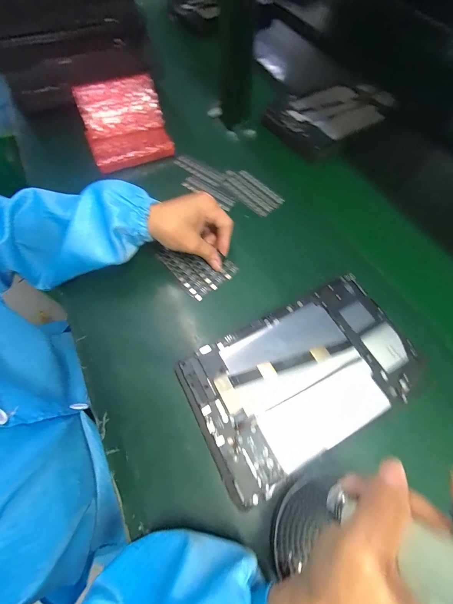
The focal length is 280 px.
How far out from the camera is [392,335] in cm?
32.0

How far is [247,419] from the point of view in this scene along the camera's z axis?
0.910ft

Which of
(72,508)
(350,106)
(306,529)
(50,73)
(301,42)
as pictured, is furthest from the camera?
(301,42)

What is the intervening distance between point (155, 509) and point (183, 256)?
284mm

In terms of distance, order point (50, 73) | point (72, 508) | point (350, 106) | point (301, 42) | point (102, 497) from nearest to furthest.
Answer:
point (72, 508) < point (102, 497) < point (50, 73) < point (350, 106) < point (301, 42)

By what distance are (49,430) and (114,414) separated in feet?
0.20

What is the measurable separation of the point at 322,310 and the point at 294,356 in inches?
2.66

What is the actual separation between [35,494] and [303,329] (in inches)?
11.92

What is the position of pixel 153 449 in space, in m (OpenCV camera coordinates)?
(-0.075, 0.151, 0.288)

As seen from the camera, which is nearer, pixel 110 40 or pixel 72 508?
pixel 72 508

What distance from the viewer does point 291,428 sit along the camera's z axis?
277mm

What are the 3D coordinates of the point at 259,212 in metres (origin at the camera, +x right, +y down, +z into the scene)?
(0.050, -0.136, 0.428)

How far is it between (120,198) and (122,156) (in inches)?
7.43

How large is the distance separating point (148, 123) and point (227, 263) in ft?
0.96

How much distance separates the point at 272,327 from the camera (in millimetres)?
326

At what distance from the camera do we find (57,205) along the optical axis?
33.4cm

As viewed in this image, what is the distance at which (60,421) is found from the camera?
0.951ft

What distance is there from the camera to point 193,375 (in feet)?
0.98

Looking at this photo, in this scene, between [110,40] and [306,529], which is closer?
[306,529]

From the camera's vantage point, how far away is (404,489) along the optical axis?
0.16 meters

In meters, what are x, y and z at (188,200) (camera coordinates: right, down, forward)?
(-0.044, -0.117, 0.323)

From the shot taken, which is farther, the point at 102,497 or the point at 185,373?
the point at 102,497

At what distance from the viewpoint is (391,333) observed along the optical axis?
1.054 ft
